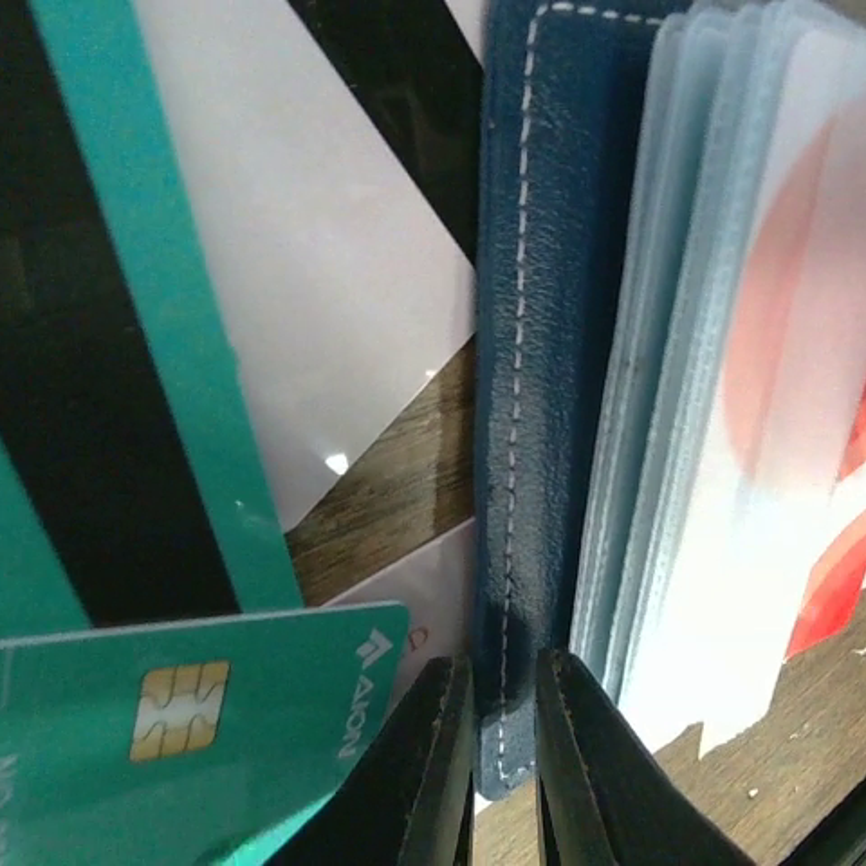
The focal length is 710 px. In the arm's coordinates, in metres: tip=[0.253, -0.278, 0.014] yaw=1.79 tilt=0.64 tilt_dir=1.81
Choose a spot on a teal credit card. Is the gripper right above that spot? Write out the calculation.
Teal credit card: at (147, 744)
Spot straight below the gripper: (501, 691)
Gap right in the image ≈ -0.042 m
Gap up in the image ≈ 0.014 m, after correcting for the viewing angle (in raw pixels, the point is below the landing spot)
Image right, in the arm's axes = (cos(yaw), sin(yaw)) = (cos(1.79), sin(1.79)) = (-0.217, 0.976)
Image up, in the arm's axes = (-sin(yaw), cos(yaw)) = (-0.976, -0.217)
Move = gap right × image right + gap up × image up = -0.042 × (-0.217, 0.976) + 0.014 × (-0.976, -0.217) = (-0.005, -0.044) m
New position = tip + move = (0.253, -0.278) + (-0.005, -0.044) = (0.248, -0.322) m
Distance to move = √((-0.005)² + (-0.044)²) = 0.044 m
Lined up (within 0.02 m)? 0.044 ≥ 0.02, so no
